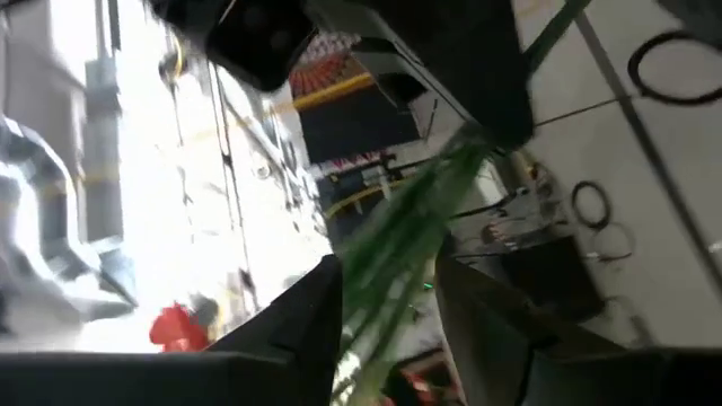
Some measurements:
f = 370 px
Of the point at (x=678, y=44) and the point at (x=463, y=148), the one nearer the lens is the point at (x=463, y=148).
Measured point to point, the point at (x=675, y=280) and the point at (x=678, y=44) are 0.98 metres apart.
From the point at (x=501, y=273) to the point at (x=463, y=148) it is 2.40 metres.
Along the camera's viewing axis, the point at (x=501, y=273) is 2.32 metres out.
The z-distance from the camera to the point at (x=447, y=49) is 0.11 metres.
